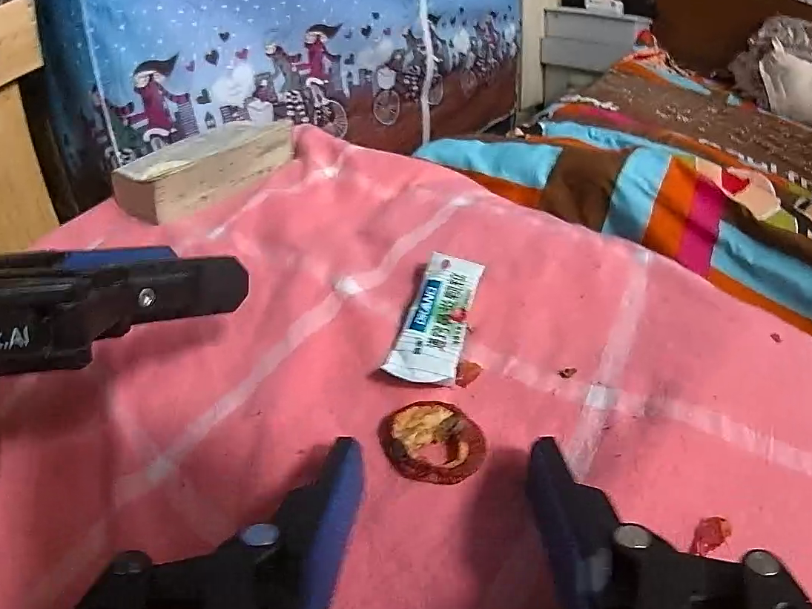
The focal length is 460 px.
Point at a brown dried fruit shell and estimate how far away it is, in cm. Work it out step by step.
Pixel: (457, 430)
Edge pixels: (393, 466), (471, 420)
Apparent size = √((471 − 393)² + (466 − 420)²) = 91 px
Actual size ≈ 2.6 cm
Distance from the camera = focal length × actual size / apparent size = 460 × 2.6 / 91 = 13.1 cm
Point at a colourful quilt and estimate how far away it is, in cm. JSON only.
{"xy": [804, 222], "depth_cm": 39.6}
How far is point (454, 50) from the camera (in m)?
1.098
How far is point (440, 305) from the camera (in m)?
0.171
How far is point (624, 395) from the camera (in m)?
0.137
